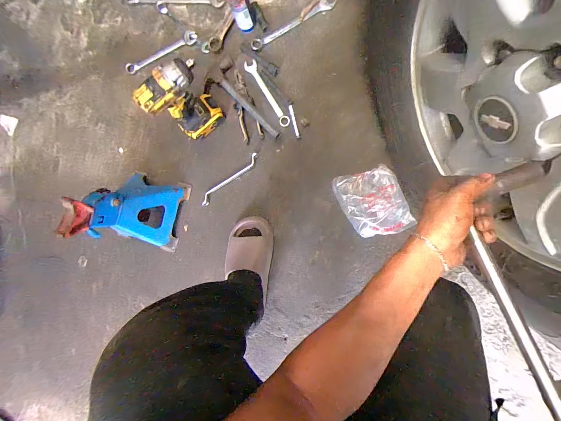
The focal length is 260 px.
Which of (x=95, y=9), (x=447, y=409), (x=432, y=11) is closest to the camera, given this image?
(x=447, y=409)

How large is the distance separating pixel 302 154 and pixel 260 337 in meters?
0.514

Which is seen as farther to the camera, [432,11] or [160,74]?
[160,74]

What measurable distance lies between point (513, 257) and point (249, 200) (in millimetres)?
565

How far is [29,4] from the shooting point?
0.925 meters

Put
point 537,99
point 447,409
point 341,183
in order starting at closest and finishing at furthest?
point 537,99 → point 447,409 → point 341,183

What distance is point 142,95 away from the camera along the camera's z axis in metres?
0.523

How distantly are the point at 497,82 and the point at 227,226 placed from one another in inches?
24.28

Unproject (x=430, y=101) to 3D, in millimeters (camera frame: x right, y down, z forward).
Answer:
(285, -206, 498)

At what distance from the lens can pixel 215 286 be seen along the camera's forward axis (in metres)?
0.451

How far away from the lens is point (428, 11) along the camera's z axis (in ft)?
1.298

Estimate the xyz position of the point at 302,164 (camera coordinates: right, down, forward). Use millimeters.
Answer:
(59, -125, 720)

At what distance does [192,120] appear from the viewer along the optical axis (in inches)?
26.32

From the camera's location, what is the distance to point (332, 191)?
2.291 feet

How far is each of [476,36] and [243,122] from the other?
528 mm

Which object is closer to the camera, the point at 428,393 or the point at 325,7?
the point at 428,393

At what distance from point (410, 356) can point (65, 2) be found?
1.361 meters

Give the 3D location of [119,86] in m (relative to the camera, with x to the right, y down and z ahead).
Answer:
(-0.568, -0.439, 0.929)

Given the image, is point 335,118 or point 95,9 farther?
point 95,9

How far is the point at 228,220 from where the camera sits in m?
0.733

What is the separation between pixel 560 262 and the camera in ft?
1.145

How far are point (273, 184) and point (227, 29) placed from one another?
469mm

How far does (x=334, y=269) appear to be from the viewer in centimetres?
69.9
